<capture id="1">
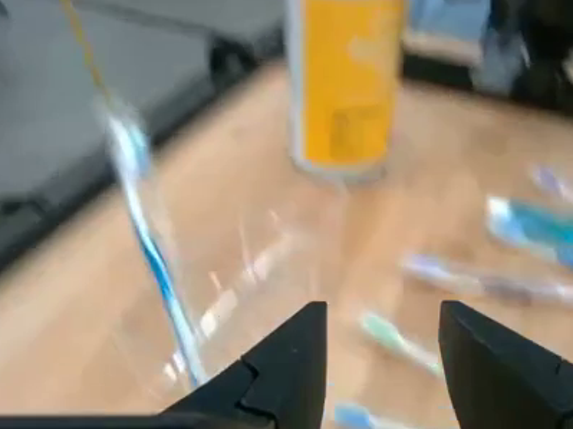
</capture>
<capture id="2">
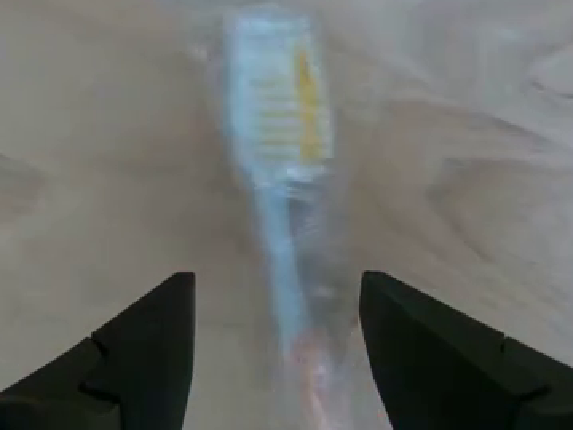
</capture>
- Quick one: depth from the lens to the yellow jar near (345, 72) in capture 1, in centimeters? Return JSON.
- {"result_cm": 39.8}
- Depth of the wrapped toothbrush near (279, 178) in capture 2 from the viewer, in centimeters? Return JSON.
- {"result_cm": 11.5}
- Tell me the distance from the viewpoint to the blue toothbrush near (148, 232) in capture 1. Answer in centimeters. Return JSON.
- {"result_cm": 42.7}
